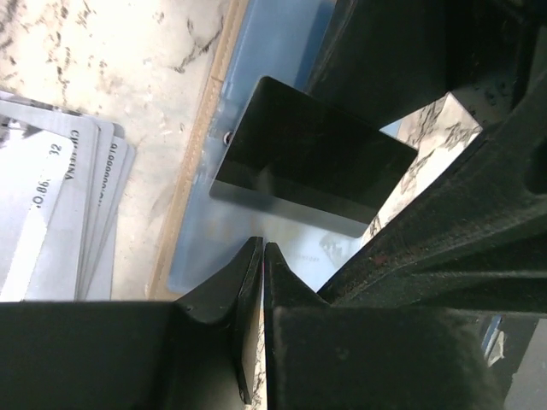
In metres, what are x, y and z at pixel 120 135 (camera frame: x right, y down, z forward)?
(-0.060, -0.028, 0.129)

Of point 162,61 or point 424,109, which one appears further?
point 424,109

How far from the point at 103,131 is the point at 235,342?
0.096 metres

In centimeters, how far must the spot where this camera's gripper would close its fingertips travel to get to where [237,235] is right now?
1.3

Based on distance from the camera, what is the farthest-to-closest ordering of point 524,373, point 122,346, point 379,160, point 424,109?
point 524,373
point 424,109
point 379,160
point 122,346

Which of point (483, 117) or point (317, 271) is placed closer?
point (483, 117)

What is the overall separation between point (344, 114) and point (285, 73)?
32mm

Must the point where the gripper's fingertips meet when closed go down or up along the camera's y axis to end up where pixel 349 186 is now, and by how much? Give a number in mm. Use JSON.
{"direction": "up", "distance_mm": 29}

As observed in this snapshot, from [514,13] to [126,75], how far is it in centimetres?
12.4

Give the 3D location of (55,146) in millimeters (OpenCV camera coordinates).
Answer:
(-77, -22, 115)

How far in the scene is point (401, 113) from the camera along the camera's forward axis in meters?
0.142

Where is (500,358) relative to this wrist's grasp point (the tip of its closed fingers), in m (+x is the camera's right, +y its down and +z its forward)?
(0.196, 0.107, 0.130)

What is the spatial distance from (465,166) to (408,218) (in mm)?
17

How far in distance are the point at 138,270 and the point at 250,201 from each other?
0.184 ft

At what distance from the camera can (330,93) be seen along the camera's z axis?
130mm

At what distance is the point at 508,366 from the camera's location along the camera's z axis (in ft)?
0.947

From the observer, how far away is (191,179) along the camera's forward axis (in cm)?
14.3

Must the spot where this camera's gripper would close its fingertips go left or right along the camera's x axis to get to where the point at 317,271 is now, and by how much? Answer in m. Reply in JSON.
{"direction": "right", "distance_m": 0.028}

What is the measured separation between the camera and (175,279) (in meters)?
0.149

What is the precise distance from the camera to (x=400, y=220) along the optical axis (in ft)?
0.253

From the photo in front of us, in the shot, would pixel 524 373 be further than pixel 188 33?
Yes

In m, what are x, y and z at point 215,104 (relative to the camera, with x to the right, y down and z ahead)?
(-0.025, -0.044, 0.142)

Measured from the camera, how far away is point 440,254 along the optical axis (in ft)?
0.242

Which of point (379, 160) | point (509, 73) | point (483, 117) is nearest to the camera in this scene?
point (509, 73)

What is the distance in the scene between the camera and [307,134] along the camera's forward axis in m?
0.140

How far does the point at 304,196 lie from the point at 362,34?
6.9 centimetres

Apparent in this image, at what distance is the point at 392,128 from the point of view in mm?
180
